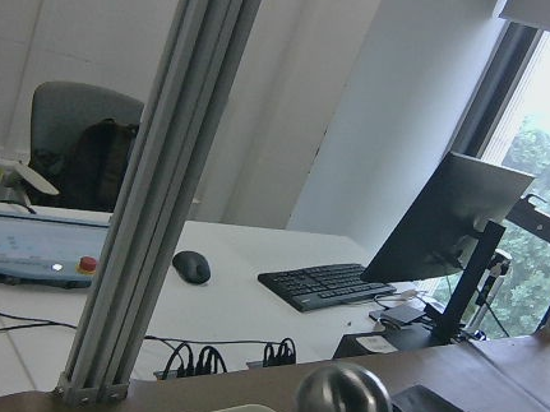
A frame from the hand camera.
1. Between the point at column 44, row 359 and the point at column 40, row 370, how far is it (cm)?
2.7
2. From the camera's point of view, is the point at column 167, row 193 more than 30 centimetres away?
yep
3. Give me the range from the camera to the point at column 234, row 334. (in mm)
1081
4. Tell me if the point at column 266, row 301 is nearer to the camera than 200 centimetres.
yep
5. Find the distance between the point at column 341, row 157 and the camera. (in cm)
264.8
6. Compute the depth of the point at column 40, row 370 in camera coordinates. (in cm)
80.4
